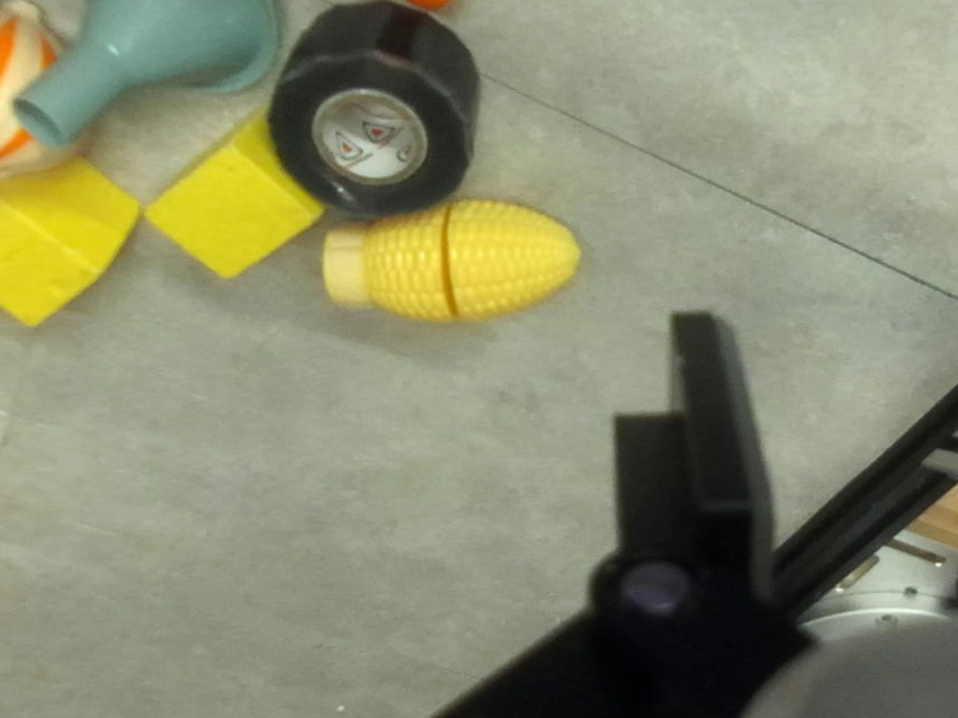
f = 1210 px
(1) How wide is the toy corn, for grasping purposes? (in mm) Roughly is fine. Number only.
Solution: 36
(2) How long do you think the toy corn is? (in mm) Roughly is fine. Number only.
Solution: 79
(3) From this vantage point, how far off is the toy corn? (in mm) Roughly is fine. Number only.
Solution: 362
